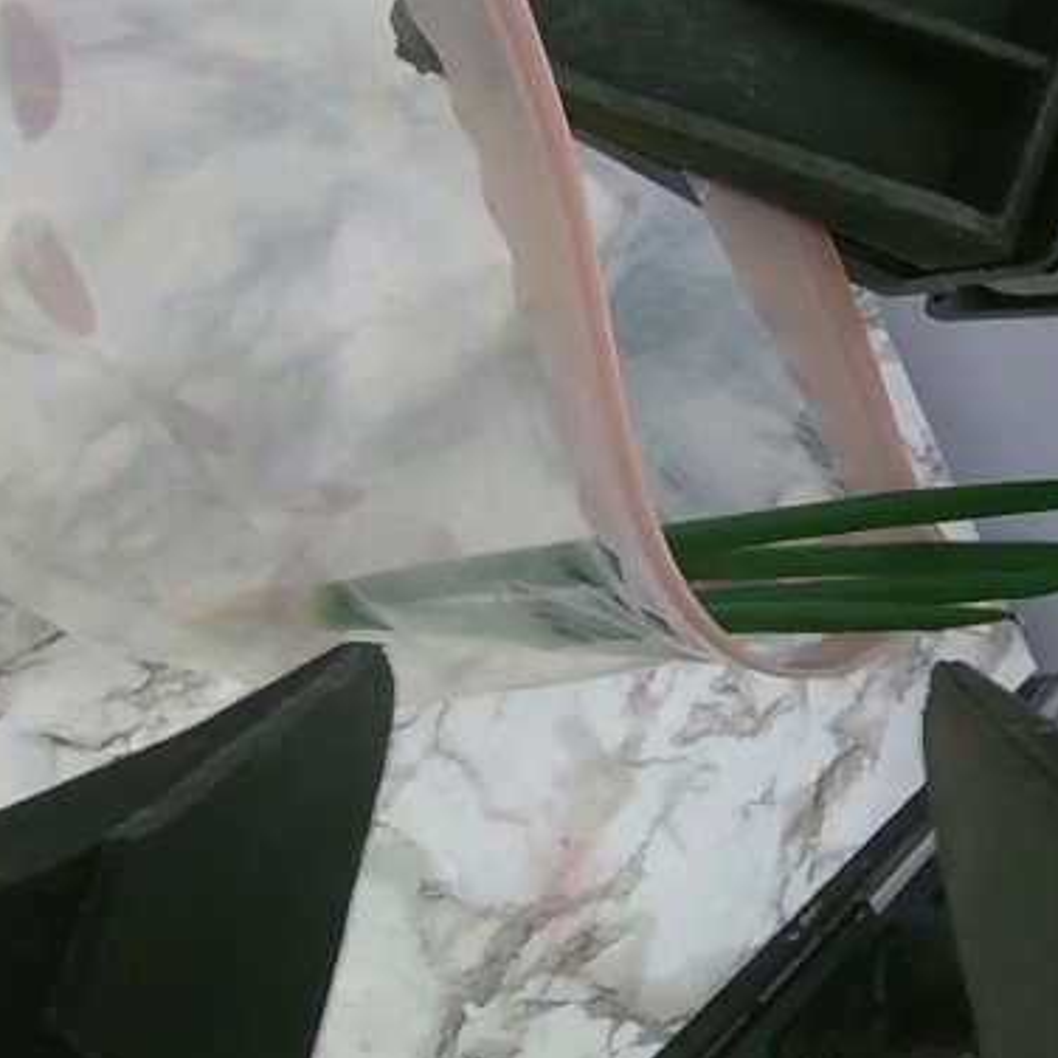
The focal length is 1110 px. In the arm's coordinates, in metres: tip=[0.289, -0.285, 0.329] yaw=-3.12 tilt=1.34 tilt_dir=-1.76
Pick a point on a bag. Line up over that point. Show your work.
Bag: at (251, 339)
Where the gripper would land: (65, 869)
Offset right in the image ~ 0.029 m
Offset up in the image ~ 0.214 m
Image right, in the arm's axes = (cos(yaw), sin(yaw)) = (cos(-3.12), sin(-3.12)) = (-1.000, -0.022)
Image up, in the arm's axes = (-sin(yaw), cos(yaw)) = (0.022, -1.000)
Move = offset right * image right + offset up * image up = 0.029 * (-1.000, -0.022) + 0.214 * (0.022, -1.000) = (-0.024, -0.215) m
Goal = tip + move = (0.289, -0.285) + (-0.024, -0.215) = (0.265, -0.500) m
Distance to move = sqrt((-0.024)**2 + (-0.215)**2) = 0.216 m
Lined up before moving (within 0.02 m)? 0.216 >= 0.02, so no
